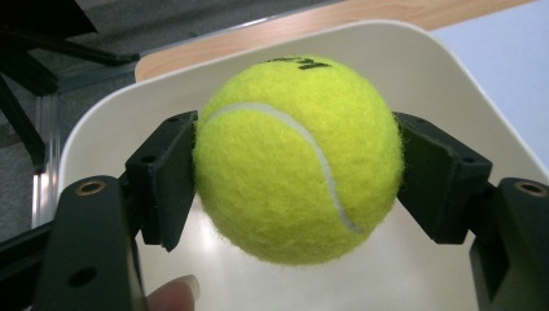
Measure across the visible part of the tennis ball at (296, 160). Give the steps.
Physical size ≈ 6.7 cm
Opposite edges: (196, 170), (401, 150)
Size in pixels = sqrt((401 - 196)^2 + (170 - 150)^2) = 206 px
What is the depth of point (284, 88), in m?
0.08
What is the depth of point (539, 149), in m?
0.26
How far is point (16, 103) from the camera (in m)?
0.95
